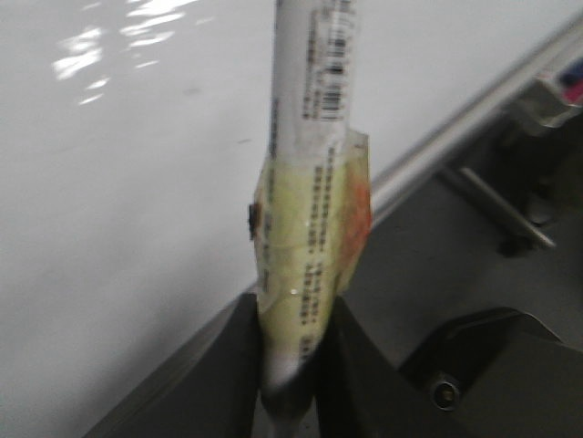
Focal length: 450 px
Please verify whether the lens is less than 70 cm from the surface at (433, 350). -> no
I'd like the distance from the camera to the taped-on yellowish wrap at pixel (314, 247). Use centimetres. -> ~8.6 cm
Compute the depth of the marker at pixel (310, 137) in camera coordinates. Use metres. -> ~0.079 m
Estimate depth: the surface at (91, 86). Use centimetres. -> ~17.2 cm
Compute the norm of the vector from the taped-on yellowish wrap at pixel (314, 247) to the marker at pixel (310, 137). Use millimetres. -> ~21 mm
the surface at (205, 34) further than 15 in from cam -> no
